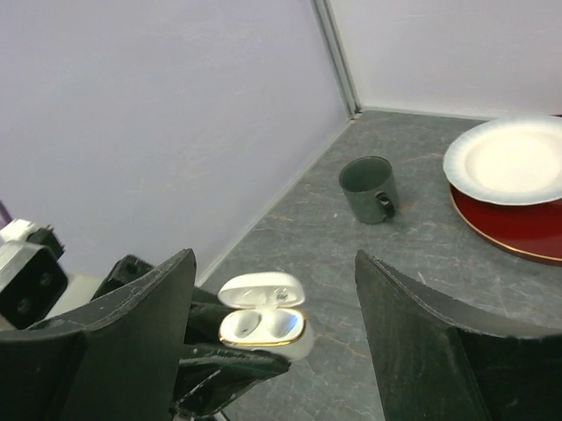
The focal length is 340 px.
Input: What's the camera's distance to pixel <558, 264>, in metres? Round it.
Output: 0.43
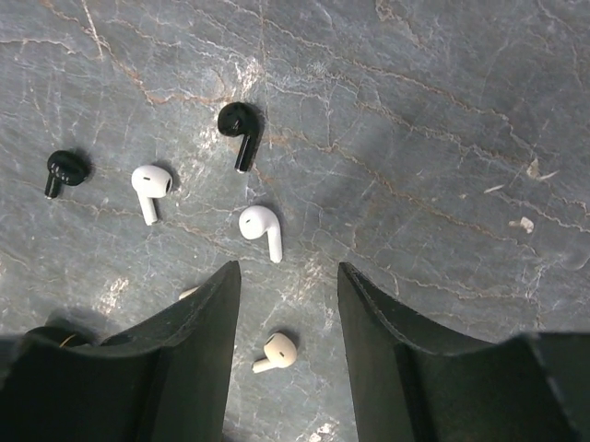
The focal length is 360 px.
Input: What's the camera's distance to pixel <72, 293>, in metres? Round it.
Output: 0.21
